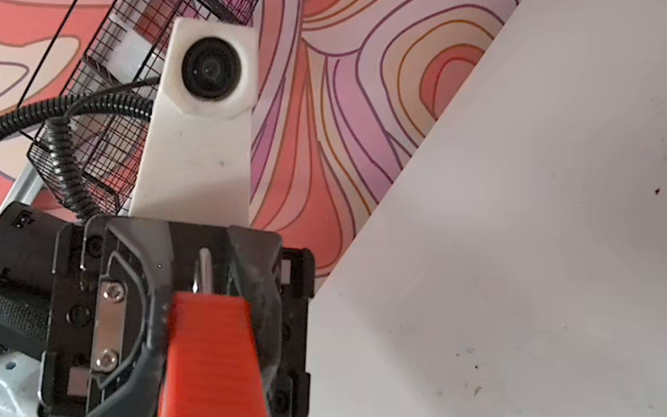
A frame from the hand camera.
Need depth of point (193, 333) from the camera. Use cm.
Maybe 12.1 cm.
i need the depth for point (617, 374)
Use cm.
The depth is 36.9 cm.
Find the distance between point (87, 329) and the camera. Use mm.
Estimated at 197 mm.
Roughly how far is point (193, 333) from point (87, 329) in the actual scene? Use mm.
99 mm or so.
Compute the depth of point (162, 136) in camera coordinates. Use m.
The depth is 0.203 m.
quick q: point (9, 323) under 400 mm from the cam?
yes
